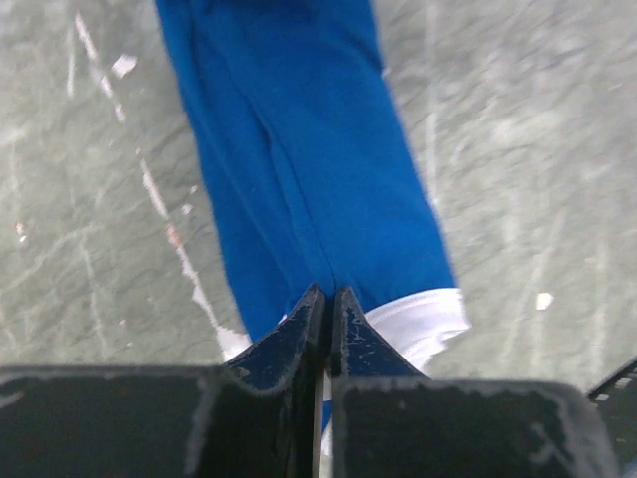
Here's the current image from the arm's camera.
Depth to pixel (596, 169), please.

Maybe 251 mm.

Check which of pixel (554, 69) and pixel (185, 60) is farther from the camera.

The more distant is pixel (554, 69).

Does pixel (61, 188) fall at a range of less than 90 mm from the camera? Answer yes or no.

no

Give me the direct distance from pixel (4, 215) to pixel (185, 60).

That's roughly 89 mm.

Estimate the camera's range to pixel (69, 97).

170 mm, roughly.

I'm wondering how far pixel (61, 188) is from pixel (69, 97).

Straight line: 35 mm.

